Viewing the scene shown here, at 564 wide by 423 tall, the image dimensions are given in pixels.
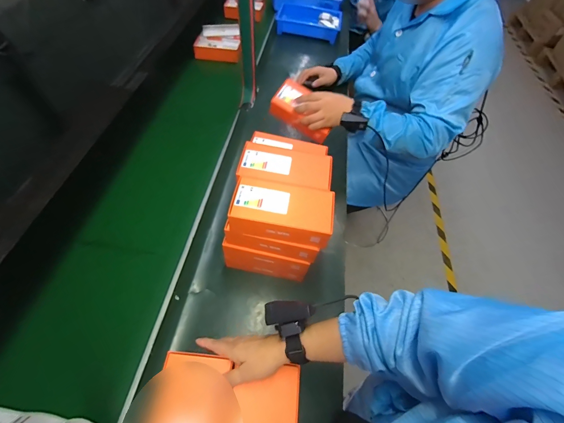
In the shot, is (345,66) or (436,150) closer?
(436,150)

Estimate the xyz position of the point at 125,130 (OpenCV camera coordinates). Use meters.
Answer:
(-0.505, -0.262, 0.911)

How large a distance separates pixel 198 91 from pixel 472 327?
1157mm

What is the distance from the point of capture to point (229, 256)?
0.64 meters

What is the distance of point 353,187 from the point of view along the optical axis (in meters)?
1.08

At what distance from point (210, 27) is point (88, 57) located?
746mm

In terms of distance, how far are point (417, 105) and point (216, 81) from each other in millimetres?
767

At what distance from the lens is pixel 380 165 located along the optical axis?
1036 mm

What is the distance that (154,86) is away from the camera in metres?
1.12

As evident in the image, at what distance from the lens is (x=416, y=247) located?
1.59 m

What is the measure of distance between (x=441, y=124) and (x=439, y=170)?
1.34m

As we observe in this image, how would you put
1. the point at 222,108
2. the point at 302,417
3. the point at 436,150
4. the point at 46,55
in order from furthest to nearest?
the point at 46,55
the point at 222,108
the point at 436,150
the point at 302,417

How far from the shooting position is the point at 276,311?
0.41 meters

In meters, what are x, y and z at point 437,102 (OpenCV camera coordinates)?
(0.400, -0.279, 0.727)

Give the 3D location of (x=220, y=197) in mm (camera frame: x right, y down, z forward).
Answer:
(-167, -39, 770)

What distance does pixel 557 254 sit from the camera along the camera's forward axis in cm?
171.9

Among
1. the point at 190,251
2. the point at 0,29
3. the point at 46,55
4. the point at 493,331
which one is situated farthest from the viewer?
the point at 46,55

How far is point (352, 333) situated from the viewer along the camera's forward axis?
1.174 feet

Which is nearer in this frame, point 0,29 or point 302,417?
point 302,417

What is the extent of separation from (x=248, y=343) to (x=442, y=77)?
2.500 ft

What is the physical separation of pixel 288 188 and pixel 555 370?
427 millimetres

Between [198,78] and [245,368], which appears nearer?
[245,368]

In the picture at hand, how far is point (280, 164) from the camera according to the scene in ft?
1.91
